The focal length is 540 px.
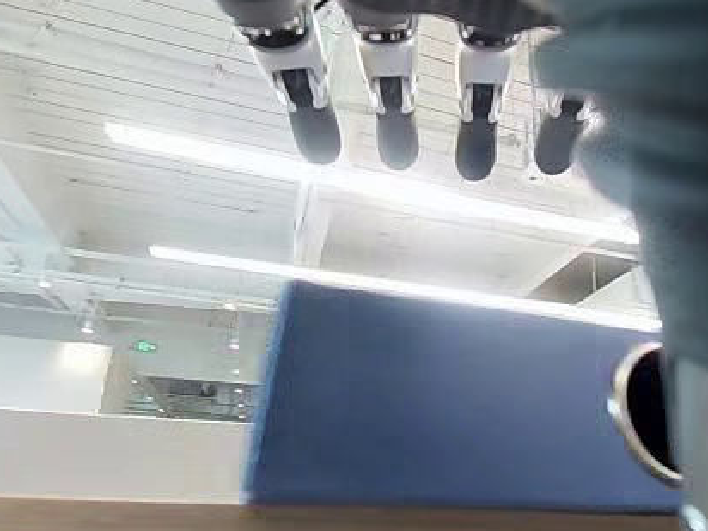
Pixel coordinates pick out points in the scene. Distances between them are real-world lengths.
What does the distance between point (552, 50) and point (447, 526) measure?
12.3cm

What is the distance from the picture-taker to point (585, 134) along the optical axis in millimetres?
69

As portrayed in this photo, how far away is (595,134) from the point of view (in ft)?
0.216

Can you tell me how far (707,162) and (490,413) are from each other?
124 millimetres

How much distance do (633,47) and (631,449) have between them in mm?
150

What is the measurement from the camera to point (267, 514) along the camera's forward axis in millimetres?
138

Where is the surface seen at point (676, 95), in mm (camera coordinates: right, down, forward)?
(32, -17, 50)

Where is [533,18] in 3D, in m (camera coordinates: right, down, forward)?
(0.029, -0.040, 0.086)

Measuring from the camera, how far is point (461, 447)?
154mm

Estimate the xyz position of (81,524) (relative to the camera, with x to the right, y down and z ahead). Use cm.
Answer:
(-6.3, 6.1, 13.3)

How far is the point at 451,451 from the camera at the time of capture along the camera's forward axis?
153 millimetres

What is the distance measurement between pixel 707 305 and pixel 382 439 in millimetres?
108

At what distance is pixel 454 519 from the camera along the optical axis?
0.142 meters

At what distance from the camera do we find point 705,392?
0.062 metres

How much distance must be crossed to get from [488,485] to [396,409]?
0.112 feet

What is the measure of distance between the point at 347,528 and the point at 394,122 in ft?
0.419

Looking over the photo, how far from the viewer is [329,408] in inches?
6.01

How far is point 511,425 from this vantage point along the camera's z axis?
161mm
